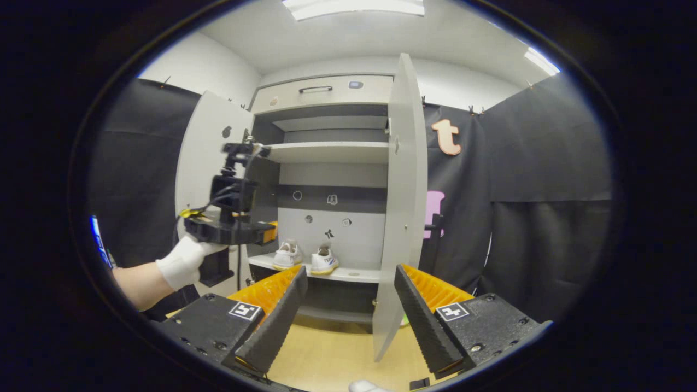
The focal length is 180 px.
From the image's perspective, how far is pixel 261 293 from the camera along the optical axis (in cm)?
8.9

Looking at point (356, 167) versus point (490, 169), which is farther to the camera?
point (490, 169)

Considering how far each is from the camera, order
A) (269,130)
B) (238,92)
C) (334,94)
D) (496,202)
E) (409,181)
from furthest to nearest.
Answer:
(238,92), (496,202), (269,130), (334,94), (409,181)

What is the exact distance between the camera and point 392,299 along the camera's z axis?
0.25 m

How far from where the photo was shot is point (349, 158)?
23.82 inches

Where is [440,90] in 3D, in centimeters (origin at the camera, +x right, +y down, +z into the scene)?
(67.4, -88.7, 92.9)

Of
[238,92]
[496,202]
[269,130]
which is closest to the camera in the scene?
[269,130]

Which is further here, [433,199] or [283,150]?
[433,199]

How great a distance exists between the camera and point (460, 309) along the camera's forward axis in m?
0.06

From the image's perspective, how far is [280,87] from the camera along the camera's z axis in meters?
0.50

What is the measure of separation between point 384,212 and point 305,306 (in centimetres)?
51.0

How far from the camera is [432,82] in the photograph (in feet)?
3.08

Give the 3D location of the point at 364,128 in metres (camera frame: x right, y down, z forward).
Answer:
(0.069, -0.322, 0.688)

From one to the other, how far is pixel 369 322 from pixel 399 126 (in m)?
0.64

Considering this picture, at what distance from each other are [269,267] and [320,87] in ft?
2.26

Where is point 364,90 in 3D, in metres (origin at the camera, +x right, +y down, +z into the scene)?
(0.050, -0.375, 0.454)

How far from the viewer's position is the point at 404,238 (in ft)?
0.77

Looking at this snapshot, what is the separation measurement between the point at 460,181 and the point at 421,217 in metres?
0.90

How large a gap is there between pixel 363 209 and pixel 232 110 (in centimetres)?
62.7

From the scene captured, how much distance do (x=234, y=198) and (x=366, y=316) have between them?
1.870 feet

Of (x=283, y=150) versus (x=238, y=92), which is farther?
(x=238, y=92)

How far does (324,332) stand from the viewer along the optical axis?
0.46m

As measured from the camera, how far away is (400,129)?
0.29m
